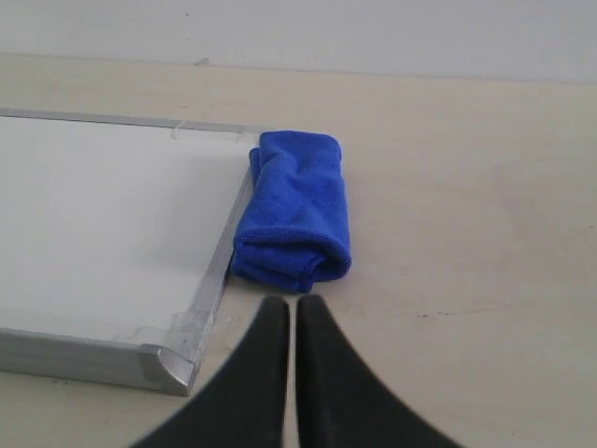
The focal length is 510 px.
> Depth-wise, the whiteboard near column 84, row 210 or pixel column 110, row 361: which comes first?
pixel column 110, row 361
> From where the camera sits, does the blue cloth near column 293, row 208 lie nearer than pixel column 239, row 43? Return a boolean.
True
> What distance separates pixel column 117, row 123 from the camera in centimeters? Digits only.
54.3
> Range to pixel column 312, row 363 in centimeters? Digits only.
9.2
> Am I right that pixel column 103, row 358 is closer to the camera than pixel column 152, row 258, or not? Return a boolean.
True
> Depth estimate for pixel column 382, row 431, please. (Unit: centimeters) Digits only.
6.9
